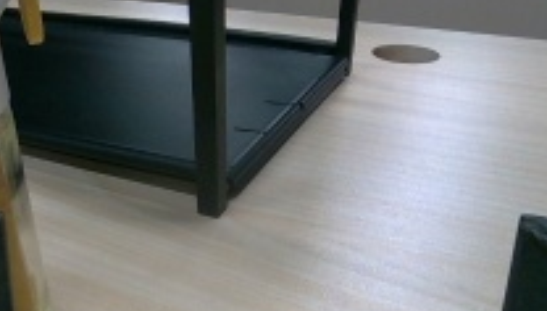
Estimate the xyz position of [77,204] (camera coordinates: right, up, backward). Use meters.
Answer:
(-0.109, -0.027, -0.307)

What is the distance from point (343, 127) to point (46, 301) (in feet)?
0.86

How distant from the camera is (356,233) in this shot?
29.2 cm

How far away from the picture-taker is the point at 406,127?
413mm

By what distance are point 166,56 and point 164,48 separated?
26mm

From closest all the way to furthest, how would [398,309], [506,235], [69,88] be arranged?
[398,309], [506,235], [69,88]

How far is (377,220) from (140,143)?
151mm

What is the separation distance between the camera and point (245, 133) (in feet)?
1.19

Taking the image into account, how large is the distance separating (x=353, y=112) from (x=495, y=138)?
0.10m

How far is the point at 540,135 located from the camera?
16.08 inches

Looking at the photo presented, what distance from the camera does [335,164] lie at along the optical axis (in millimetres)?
361

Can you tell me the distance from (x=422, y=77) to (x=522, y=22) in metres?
1.05

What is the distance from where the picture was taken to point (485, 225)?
0.30m

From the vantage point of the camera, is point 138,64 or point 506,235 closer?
point 506,235

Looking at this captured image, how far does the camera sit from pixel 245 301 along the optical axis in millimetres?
241

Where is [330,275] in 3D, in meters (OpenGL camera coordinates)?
(0.025, -0.054, -0.260)

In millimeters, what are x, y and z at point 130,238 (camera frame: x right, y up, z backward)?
(-72, -42, -278)

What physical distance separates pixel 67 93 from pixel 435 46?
14.11 inches

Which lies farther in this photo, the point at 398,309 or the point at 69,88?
the point at 69,88

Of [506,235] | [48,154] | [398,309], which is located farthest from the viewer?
[48,154]

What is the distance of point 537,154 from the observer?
381mm

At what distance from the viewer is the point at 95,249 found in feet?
0.88

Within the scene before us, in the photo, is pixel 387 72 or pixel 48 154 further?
pixel 387 72
